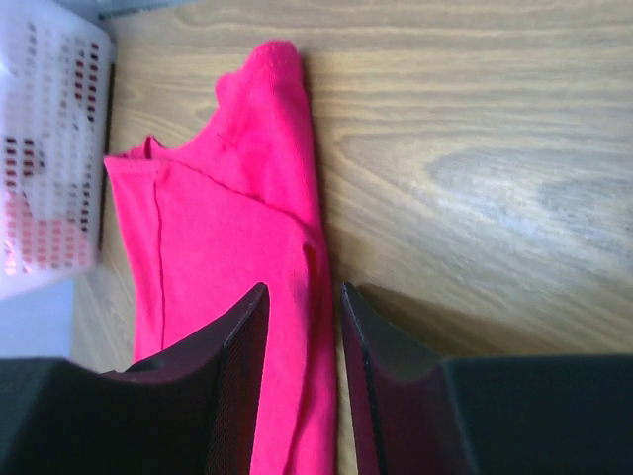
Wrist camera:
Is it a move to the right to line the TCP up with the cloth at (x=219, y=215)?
No.
